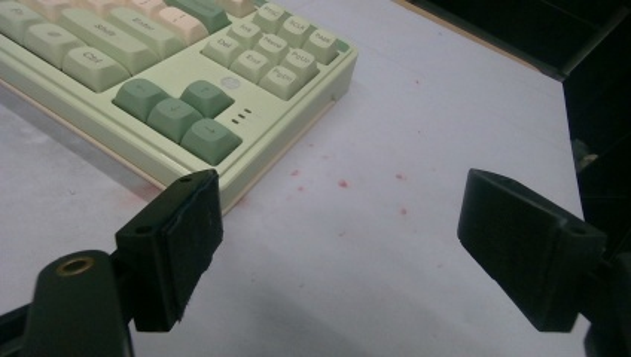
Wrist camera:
Point (508, 87) is how far from the camera? Tell me briefly.
Close to 13.2 inches.

Point (517, 158) is how far from the camera? Tell me briefly.
Close to 9.9 inches.

Point (18, 122) is how far from the camera? Tell me briefly.
Close to 5.8 inches.

Point (506, 338) is how far from the camera? Tell me briefly.
Close to 5.8 inches.

Point (417, 180) is how far from the camera? Tell me briefly.
Close to 7.9 inches.

Point (247, 18) is how far from the camera? Tell me briefly.
Close to 8.2 inches.

